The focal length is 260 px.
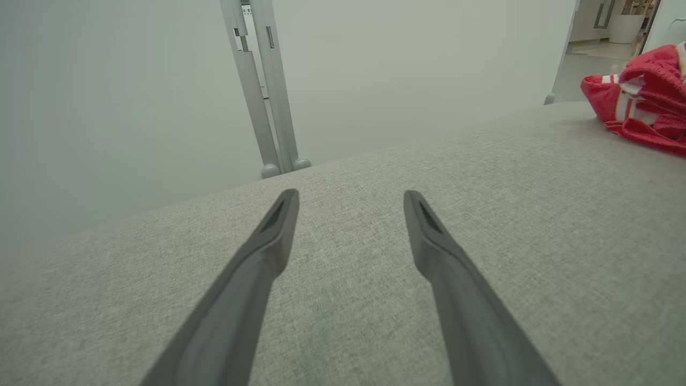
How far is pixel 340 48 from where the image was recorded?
1.704ft

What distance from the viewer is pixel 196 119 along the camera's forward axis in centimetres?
48.3

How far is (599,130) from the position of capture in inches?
11.55

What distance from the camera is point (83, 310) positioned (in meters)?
0.136

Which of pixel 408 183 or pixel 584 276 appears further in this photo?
pixel 408 183

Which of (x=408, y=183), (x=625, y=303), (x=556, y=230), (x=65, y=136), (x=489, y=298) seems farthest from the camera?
(x=65, y=136)

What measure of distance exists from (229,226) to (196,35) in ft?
1.305

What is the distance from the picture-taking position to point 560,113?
0.361 m

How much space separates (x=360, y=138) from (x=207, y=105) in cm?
33.6

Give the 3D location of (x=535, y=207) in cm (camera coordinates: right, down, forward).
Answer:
(13.3, 1.6, 17.8)

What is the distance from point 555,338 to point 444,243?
76 millimetres

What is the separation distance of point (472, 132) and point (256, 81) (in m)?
0.391

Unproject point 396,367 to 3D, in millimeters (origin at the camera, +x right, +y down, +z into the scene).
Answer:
(21, 73, 102)

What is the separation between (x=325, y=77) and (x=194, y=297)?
0.487 meters

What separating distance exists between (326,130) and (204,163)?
0.862 ft

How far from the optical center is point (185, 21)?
41.2cm

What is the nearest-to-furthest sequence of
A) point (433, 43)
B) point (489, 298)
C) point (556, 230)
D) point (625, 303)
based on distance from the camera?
1. point (489, 298)
2. point (625, 303)
3. point (556, 230)
4. point (433, 43)

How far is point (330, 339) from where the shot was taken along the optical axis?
0.373ft

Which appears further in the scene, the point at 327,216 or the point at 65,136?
the point at 65,136

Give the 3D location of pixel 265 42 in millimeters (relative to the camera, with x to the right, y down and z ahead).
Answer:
(-138, -255, 466)

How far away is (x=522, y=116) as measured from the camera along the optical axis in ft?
1.221

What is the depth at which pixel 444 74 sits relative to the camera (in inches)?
25.75

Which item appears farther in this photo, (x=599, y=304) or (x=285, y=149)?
(x=285, y=149)
